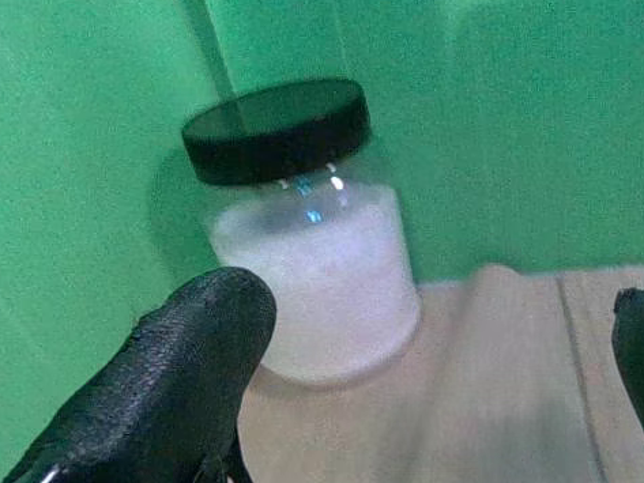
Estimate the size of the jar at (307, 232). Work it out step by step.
Real span ≈ 17.2 cm
Endpoints: (262, 91), (353, 376)
Span in the image = √((353 − 262)² + (376 − 91)²) = 299 px
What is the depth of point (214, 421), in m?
0.08
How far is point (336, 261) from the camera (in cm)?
29.6
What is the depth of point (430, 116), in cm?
34.2
